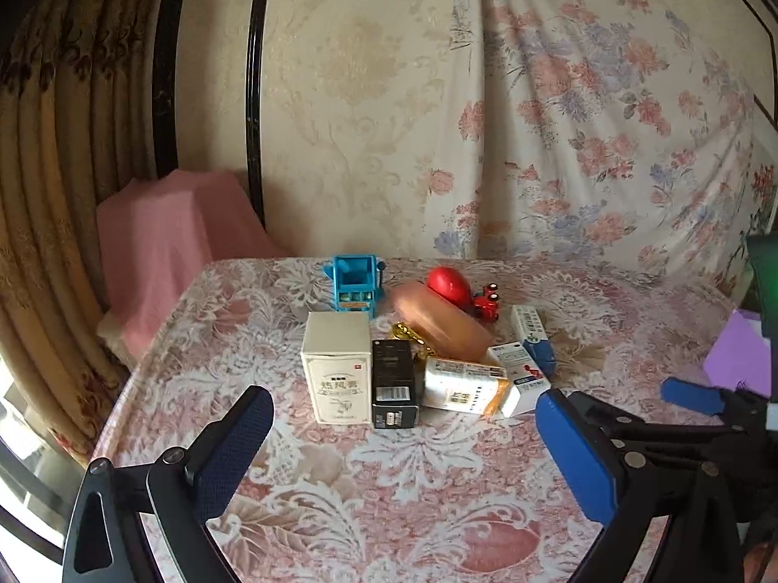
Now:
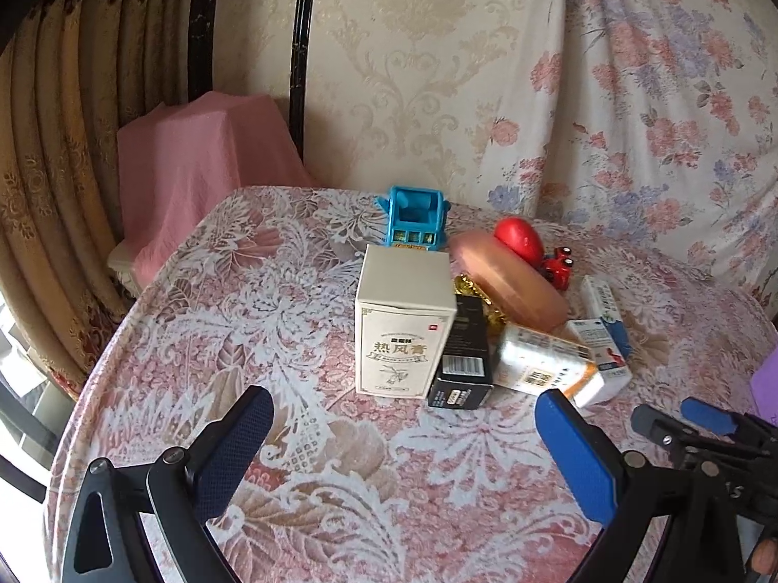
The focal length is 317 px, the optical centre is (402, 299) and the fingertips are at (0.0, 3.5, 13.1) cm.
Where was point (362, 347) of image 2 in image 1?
[313, 386]
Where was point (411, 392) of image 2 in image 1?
[359, 419]
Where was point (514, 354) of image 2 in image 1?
[434, 380]
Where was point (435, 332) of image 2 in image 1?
[360, 370]
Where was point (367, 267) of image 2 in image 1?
[309, 327]
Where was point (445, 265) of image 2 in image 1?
[366, 320]
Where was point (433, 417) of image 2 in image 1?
[379, 437]
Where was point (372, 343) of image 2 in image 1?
[319, 383]
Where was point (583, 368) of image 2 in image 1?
[496, 384]
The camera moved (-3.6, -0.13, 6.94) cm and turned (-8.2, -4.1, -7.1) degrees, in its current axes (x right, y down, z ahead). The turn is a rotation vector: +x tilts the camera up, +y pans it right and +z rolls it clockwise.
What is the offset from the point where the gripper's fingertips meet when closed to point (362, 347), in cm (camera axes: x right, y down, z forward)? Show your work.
In image 1: (313, 386)
Lens distortion: too large to triangulate
Depth ≈ 18.0 cm
Right of the camera = (x - centre x) · depth / focal length = (362 - 402) · 18.0 / 317 = -2.3 cm
Down from the camera = (y - centre y) · depth / focal length = (347 - 299) · 18.0 / 317 = 2.7 cm
Offset = (right, down, depth) - fingertips = (-2.3, 2.7, 18.0) - (0.0, 3.5, 13.1) = (-2.3, -0.8, 4.9) cm
If I closed now, would that point be between the fingertips? no
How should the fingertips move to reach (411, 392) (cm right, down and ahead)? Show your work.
In image 1: (359, 419)
Lens distortion: too large to triangulate
Depth ≈ 21.5 cm
Right of the camera ≈ 0.6 cm
Down from the camera ≈ 6.5 cm
Offset = (right, down, depth) - fingertips = (0.6, 6.5, 21.5) - (0.0, 3.5, 13.1) = (0.6, 3.0, 8.4) cm
If I closed now, would that point be between the fingertips? no
